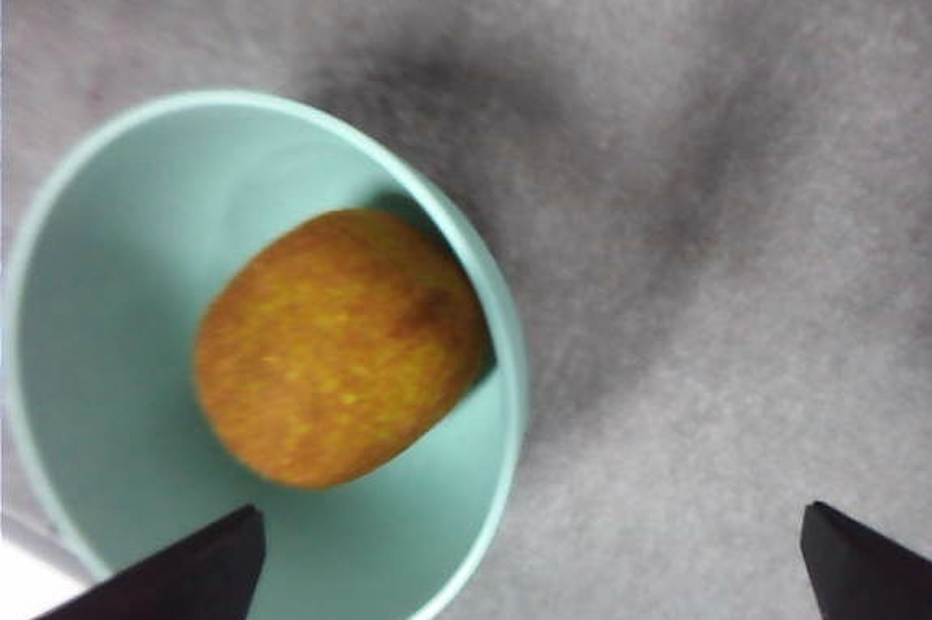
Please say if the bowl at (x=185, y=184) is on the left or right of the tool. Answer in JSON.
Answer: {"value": "left"}
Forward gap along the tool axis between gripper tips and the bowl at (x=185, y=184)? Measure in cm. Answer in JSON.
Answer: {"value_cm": 6.9}
